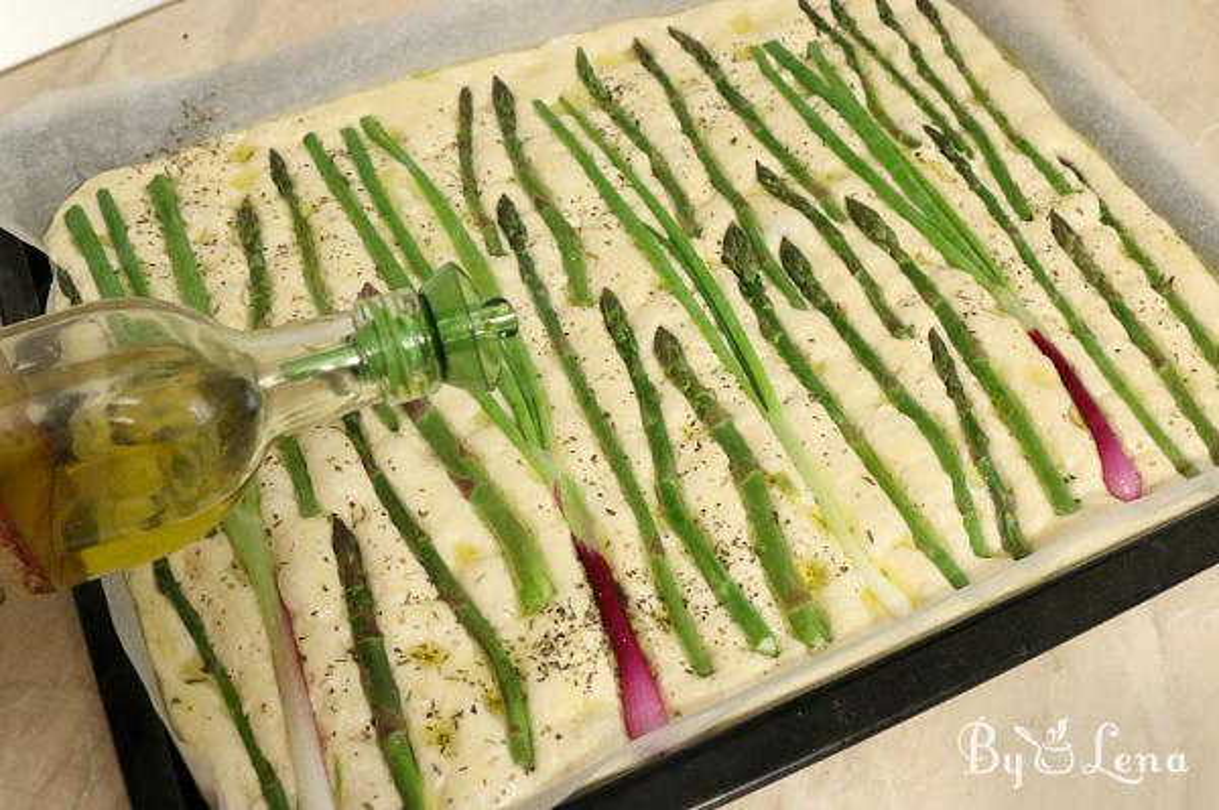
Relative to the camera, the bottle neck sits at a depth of 63.8 cm.
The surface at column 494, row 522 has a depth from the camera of 75.0 cm.
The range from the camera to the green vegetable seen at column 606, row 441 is 77.7 cm.
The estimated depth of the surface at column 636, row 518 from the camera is 75.8 cm.
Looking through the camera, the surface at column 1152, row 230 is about 85.5 cm away.
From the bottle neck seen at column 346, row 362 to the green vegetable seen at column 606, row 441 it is 16.3 cm.
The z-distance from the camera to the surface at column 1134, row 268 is 84.5 cm.
